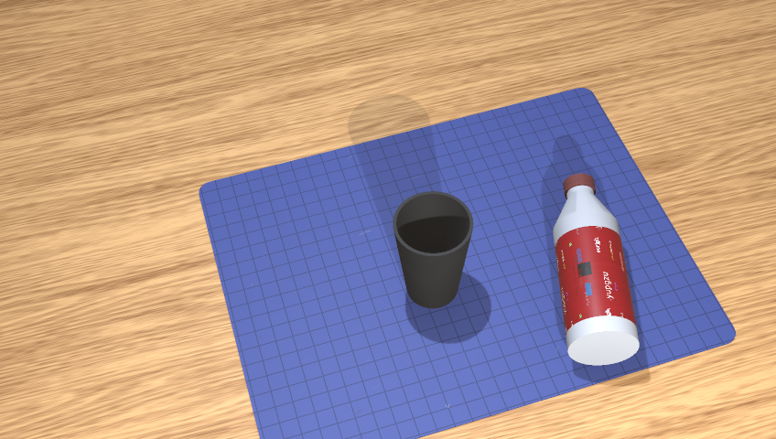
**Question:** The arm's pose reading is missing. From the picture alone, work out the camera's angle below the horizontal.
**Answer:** 54 degrees.

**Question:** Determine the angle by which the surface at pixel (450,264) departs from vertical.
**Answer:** 6 degrees.

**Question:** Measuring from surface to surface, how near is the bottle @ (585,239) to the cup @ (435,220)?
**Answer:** 8.7 cm.

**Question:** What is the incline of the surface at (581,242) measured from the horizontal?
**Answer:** 22 degrees.

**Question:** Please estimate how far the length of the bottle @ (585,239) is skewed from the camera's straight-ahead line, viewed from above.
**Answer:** 2 degrees.

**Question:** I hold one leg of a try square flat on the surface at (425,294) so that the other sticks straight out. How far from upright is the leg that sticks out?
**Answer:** 84 degrees.

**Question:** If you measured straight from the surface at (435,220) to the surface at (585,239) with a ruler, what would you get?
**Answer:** 13.7 cm.

